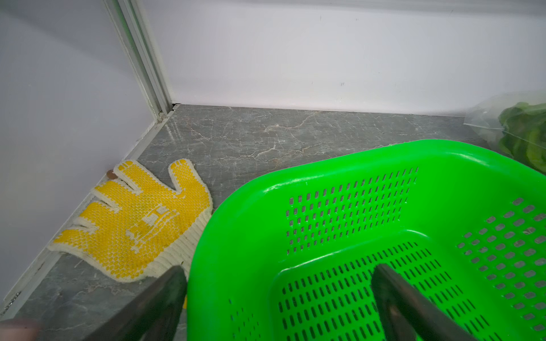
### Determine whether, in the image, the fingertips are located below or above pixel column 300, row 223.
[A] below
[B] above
[A]

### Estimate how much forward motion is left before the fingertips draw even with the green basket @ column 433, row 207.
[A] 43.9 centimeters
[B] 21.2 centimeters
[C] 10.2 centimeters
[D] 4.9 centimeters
[C]

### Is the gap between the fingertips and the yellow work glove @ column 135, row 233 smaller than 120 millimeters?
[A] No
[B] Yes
[A]

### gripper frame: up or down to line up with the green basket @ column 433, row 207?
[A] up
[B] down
[B]

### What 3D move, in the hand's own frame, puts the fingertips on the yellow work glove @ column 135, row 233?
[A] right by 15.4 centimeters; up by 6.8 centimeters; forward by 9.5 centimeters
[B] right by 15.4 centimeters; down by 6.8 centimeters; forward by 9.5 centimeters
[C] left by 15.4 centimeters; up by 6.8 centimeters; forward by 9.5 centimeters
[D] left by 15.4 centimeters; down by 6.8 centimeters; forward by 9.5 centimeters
[D]

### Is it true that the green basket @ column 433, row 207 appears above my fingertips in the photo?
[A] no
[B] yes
[B]

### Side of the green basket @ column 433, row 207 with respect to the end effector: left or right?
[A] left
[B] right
[B]

